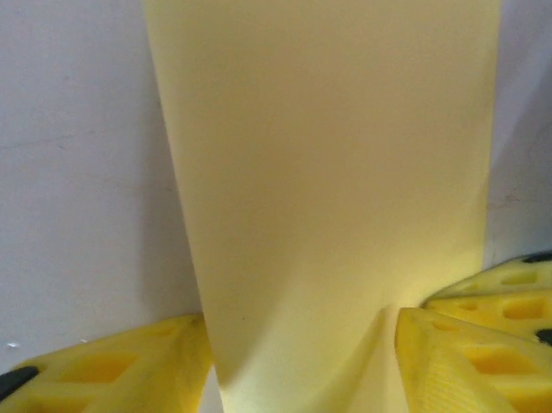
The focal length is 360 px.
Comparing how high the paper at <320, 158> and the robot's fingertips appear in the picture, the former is higher.
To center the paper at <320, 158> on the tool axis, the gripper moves 0.5 centimetres to the right and 4.2 centimetres up.
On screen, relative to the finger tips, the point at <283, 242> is higher.
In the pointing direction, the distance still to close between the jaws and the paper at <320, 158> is 1.3 centimetres.
